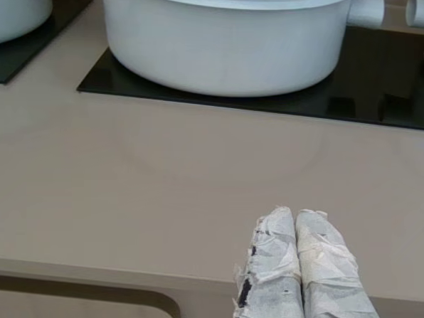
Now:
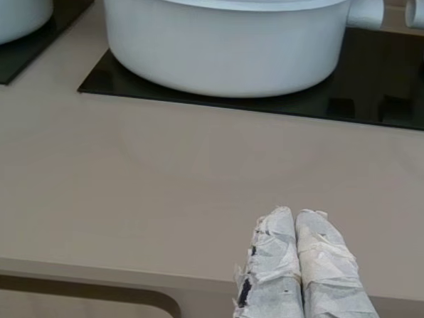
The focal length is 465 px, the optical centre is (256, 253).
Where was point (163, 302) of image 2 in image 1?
[162, 303]
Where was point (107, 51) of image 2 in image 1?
[106, 50]
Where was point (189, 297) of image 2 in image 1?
[189, 298]
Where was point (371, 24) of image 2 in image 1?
[371, 23]
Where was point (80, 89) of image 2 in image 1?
[79, 89]
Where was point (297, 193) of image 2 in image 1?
[295, 192]
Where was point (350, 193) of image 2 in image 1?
[350, 192]
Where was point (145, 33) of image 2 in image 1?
[144, 32]
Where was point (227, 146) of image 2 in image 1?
[226, 145]
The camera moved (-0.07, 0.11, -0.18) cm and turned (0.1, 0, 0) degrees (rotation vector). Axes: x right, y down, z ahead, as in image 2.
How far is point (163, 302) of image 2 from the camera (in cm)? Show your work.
Match in image 1: (162, 303)
Lens distortion: small
With the camera's turn undone = (162, 303) rotated by (-0.1, 0, 0) degrees = (162, 304)
Shift in y = 304 − 302 = 2 px, too small to triangulate
Depth by eye ≈ 35.9 cm
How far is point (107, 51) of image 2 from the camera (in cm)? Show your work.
Match in image 1: (106, 50)
Lens distortion: small
With the camera's turn undone = (106, 50) rotated by (-0.1, 0, 0) degrees = (106, 51)
Shift in x = 106 − 107 = -1 px, too small to triangulate
Depth by eye ≈ 60.5 cm
